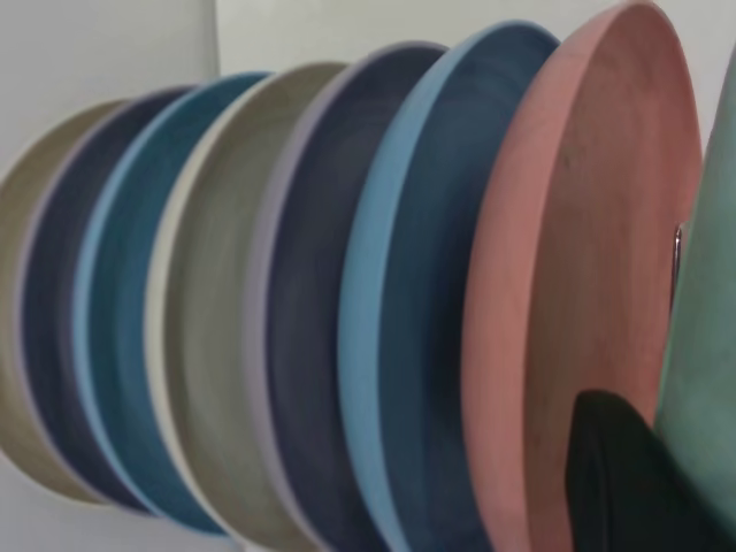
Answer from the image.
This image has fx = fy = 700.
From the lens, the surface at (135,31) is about 522 millimeters away.
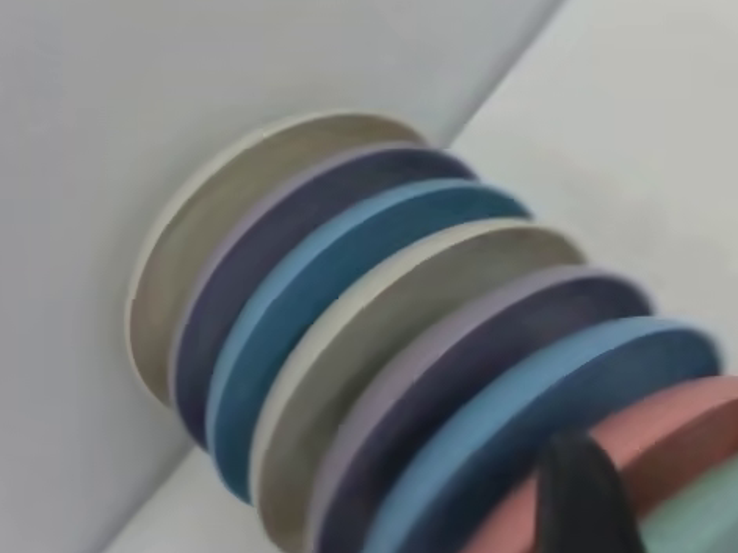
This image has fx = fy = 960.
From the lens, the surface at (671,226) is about 575 millimeters away.
